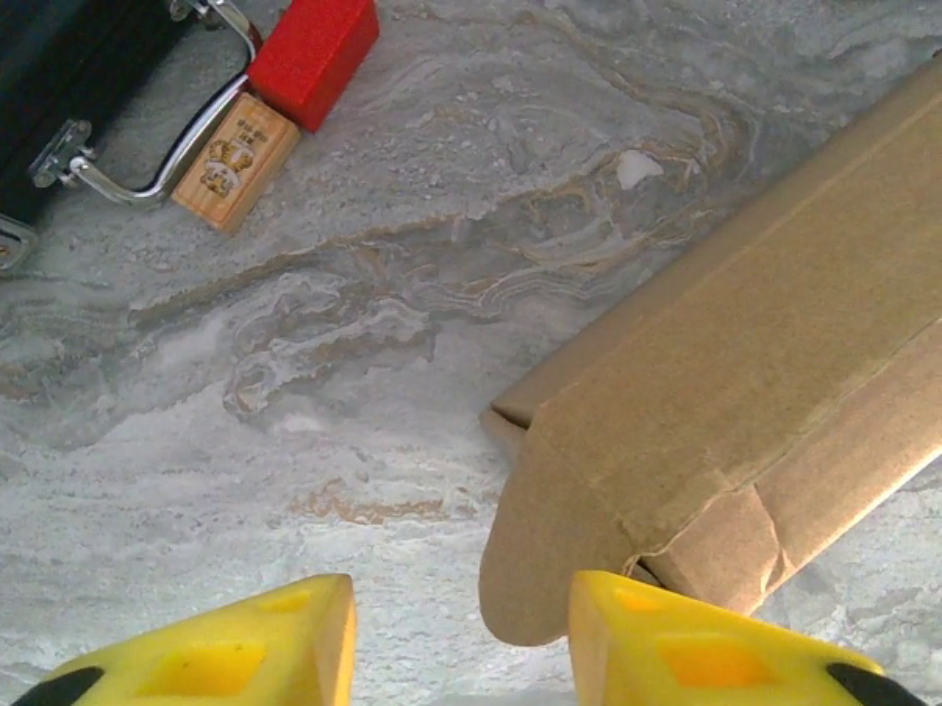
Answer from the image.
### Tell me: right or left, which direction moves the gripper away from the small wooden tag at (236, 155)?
right

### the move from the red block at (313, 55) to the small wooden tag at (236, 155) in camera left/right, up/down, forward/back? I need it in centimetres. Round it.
4 cm to the left, 4 cm down and 1 cm forward

